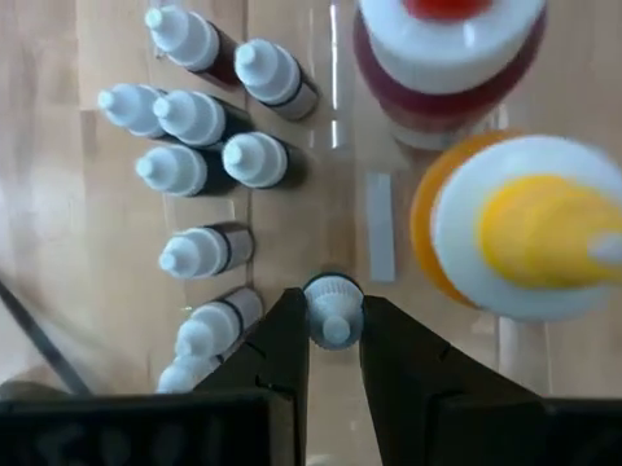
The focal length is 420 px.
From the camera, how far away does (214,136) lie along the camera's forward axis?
149 millimetres

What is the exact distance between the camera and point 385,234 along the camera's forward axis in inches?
6.76

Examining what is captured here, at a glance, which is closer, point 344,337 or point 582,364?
point 344,337

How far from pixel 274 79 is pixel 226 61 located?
0.037 meters

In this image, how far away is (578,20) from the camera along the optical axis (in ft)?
0.497

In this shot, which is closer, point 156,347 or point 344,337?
point 344,337

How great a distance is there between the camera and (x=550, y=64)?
15.4cm

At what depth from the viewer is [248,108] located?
0.182 metres

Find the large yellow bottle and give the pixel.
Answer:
[530,233]

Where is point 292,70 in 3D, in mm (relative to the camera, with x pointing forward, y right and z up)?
(140, -6, 54)

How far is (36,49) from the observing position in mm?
214

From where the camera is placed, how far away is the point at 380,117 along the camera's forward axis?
17.0 centimetres

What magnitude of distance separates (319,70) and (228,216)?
0.074 metres

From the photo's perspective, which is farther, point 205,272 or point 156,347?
point 156,347

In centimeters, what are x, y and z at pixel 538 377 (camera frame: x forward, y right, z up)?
(16.0, 8.6, -5.5)

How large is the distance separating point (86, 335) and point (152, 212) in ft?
0.253

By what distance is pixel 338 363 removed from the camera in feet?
0.586

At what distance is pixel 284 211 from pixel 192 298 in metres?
0.062
